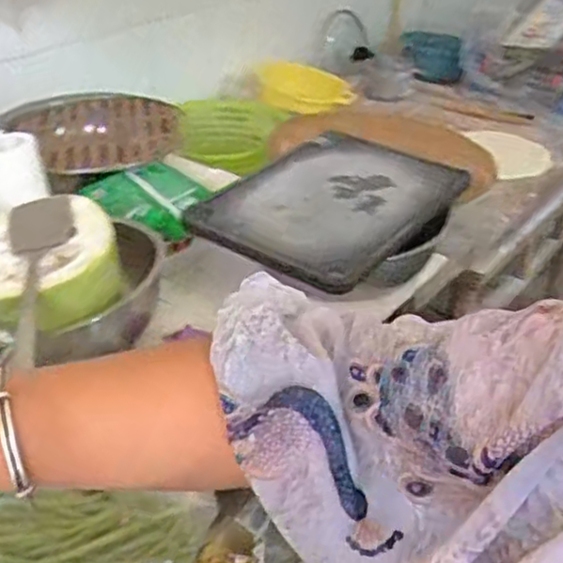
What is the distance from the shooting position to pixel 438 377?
0.314 meters

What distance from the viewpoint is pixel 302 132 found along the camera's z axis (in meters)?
1.484

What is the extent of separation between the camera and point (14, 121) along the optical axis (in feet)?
4.396

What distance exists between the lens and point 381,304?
102.3cm

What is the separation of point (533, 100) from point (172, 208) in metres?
1.349

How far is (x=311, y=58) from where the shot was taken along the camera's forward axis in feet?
7.629

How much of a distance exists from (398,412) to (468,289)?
120.5 cm

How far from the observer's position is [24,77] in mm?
1859

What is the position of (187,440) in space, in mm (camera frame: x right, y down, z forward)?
(-46, 78, 338)

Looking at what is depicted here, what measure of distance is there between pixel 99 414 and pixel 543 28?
6.262ft

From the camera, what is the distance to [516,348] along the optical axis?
29.0 cm

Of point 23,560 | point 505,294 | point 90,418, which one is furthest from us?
point 505,294

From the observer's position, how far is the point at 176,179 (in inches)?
44.54

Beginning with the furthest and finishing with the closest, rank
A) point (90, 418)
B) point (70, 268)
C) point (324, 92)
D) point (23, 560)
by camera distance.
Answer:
1. point (324, 92)
2. point (70, 268)
3. point (23, 560)
4. point (90, 418)

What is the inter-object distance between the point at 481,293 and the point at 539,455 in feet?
4.336

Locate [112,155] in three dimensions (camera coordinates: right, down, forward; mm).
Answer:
(-303, -225, 1231)

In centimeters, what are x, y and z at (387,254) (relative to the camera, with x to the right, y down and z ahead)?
(13.9, -3.6, 89.8)

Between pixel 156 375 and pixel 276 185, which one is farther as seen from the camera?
pixel 276 185

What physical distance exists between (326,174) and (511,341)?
2.582 feet

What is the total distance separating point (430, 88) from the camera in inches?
82.43

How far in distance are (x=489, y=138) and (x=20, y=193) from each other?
122.6 cm

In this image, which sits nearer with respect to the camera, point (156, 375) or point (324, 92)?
point (156, 375)
